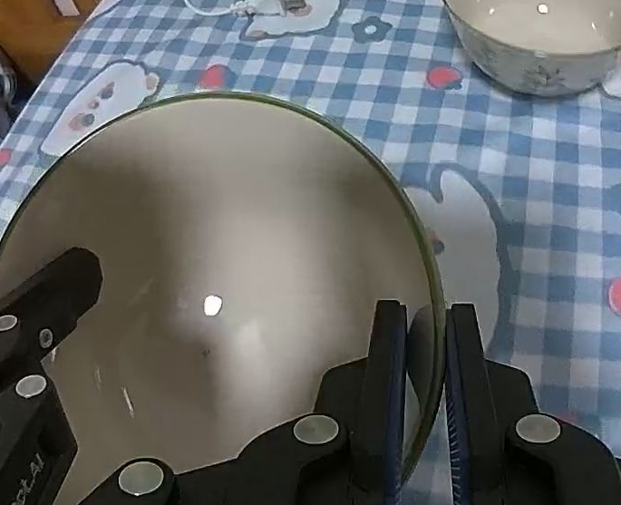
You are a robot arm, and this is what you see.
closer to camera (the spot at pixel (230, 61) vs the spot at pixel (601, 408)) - The spot at pixel (601, 408)
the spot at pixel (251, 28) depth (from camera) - 15.7in
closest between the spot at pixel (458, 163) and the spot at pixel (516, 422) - The spot at pixel (516, 422)
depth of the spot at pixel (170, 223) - 6.7in
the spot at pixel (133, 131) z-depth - 6.1in
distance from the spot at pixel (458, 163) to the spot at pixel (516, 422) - 9.7in
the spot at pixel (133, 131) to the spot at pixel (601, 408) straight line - 9.0in
